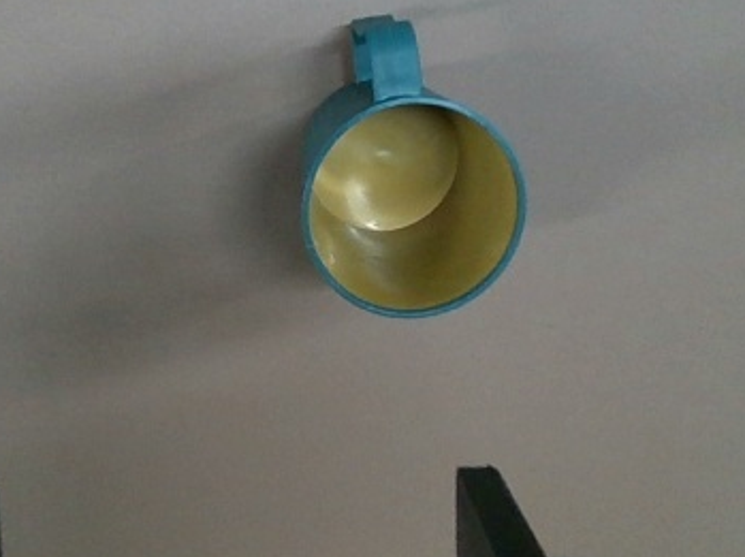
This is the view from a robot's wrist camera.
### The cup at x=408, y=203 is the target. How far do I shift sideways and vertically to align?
right: 3 inches; up: 1 inch

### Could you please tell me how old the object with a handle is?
I'm sorry, but I can't tell its age from the photo.

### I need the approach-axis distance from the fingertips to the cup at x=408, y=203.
roughly 9 inches

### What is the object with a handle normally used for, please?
Holding drinks

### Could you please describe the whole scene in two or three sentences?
A teal mug with a yellowish interior sits on a plain greyish surface, with its open end facing the camera and its handle towards the top of the photo. It looks empty, and soft shadows fall across the surface. A dark, pointed piece, probably part of the gripper, pokes in at the bottom edge.

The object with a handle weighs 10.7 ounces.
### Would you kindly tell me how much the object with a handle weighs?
It weighs 10.7 ounces.

